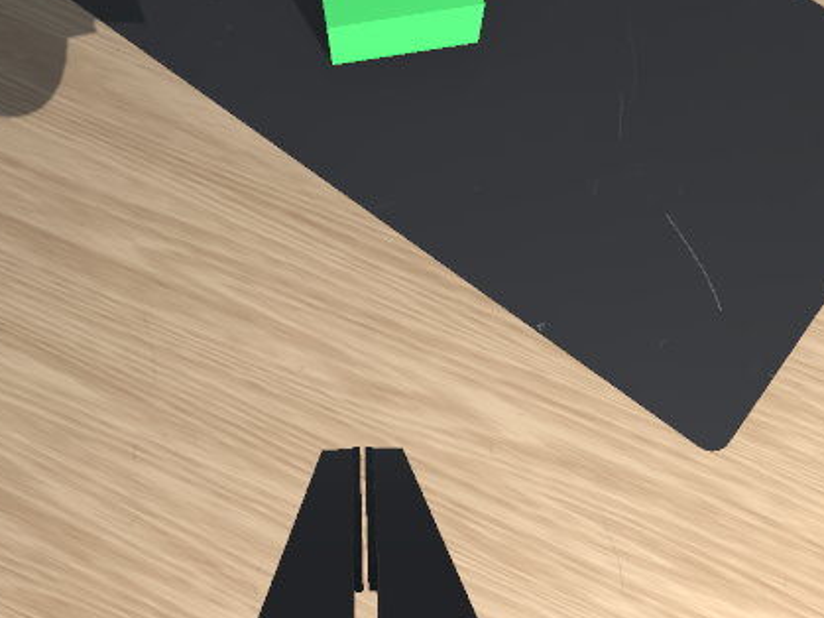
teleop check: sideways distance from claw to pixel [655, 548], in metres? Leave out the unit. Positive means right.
+0.125

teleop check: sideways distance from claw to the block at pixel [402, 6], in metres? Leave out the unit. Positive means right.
+0.024

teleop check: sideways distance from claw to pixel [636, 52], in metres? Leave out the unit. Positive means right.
+0.141

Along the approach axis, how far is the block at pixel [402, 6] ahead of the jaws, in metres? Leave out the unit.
0.240

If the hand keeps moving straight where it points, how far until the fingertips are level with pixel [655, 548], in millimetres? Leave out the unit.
73

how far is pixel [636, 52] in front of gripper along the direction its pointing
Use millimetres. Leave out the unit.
245

